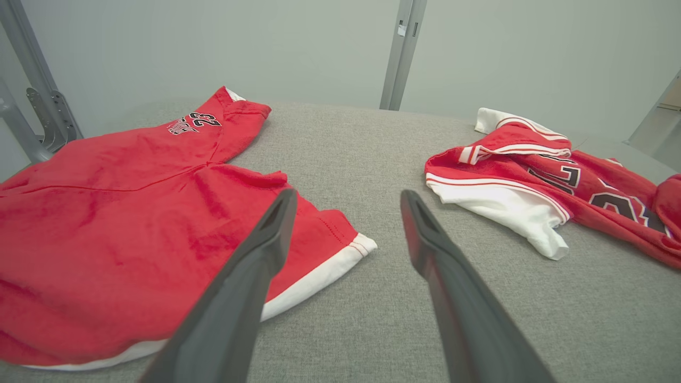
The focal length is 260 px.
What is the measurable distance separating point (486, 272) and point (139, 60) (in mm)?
950

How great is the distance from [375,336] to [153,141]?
0.981ft

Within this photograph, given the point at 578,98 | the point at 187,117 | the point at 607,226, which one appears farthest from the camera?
the point at 578,98

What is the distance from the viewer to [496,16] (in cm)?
70.3

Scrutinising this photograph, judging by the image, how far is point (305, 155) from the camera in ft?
1.07

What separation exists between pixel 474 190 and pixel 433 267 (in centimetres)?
23.5

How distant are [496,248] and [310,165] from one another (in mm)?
211

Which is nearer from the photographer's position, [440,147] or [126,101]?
[440,147]

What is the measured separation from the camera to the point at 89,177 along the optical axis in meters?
0.23

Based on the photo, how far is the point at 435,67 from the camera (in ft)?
2.57

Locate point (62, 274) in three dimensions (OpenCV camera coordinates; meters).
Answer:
(-0.176, 0.058, 0.155)

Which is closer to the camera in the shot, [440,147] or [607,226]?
[607,226]

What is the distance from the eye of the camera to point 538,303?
0.696 ft

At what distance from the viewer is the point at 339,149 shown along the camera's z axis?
0.35 meters

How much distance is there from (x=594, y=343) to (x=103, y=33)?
1102 mm

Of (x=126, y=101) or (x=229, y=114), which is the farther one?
(x=126, y=101)

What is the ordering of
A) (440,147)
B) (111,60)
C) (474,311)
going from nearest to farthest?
(474,311)
(440,147)
(111,60)

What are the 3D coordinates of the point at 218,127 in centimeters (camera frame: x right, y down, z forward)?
(-15.6, -7.1, 33.4)

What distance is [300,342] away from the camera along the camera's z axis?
175 millimetres

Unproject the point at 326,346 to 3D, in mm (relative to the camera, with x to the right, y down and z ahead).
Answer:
(-9, 112, 177)

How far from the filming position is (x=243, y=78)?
2.503 feet

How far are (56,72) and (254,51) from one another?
59.3 centimetres

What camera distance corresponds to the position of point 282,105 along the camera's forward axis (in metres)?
0.46
